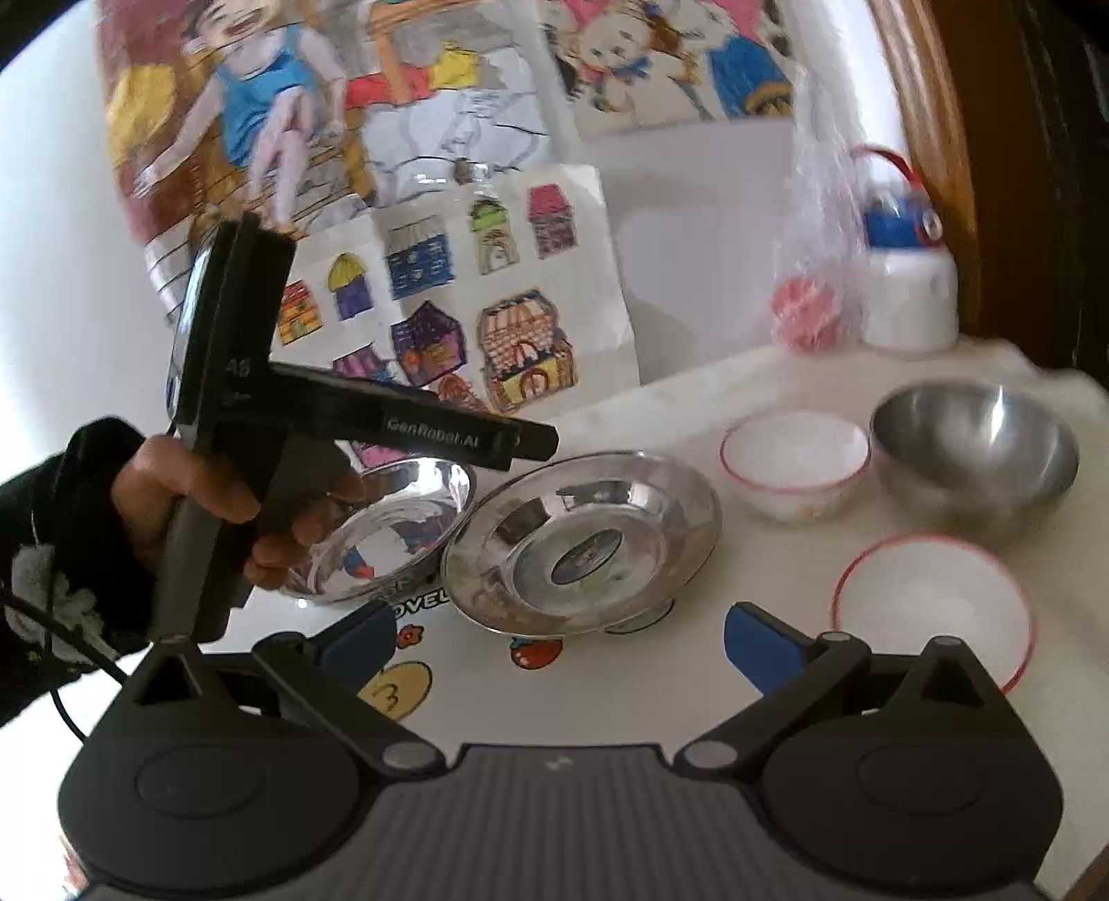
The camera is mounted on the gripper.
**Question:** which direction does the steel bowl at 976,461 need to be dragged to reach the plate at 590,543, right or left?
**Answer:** Left

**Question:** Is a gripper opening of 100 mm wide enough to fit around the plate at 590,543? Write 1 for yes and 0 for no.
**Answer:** 0

